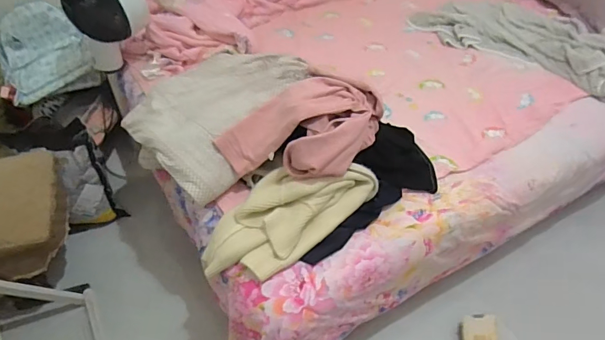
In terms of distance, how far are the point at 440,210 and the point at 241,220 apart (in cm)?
52.1

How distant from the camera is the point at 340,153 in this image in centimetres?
96.7

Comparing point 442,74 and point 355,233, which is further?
point 442,74

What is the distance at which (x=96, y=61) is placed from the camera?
1.414 m

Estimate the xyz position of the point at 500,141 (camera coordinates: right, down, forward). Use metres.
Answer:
(0.620, -0.088, 1.317)

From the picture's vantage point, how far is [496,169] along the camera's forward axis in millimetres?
1226

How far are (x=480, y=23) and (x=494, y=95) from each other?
383 millimetres

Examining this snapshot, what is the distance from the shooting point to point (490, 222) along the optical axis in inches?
47.29

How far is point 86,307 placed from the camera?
4.429 feet

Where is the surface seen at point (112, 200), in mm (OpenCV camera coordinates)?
(-713, 113, 1573)

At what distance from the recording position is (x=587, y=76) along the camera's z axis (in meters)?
1.469

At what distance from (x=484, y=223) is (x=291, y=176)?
0.574 meters

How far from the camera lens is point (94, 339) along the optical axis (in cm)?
128.2

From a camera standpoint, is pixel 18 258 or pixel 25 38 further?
pixel 25 38

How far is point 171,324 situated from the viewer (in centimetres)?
135.1

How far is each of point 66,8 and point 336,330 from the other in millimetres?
1222

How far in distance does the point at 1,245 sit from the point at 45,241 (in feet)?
0.346

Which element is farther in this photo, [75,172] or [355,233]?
[75,172]

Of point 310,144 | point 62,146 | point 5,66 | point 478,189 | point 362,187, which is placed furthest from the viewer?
point 5,66

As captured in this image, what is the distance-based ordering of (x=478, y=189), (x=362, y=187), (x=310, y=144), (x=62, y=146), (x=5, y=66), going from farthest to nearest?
1. (x=5, y=66)
2. (x=62, y=146)
3. (x=478, y=189)
4. (x=362, y=187)
5. (x=310, y=144)

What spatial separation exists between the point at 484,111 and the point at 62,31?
157.2cm

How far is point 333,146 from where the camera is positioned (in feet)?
3.143

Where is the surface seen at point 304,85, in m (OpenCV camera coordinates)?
(0.006, -0.210, 1.039)
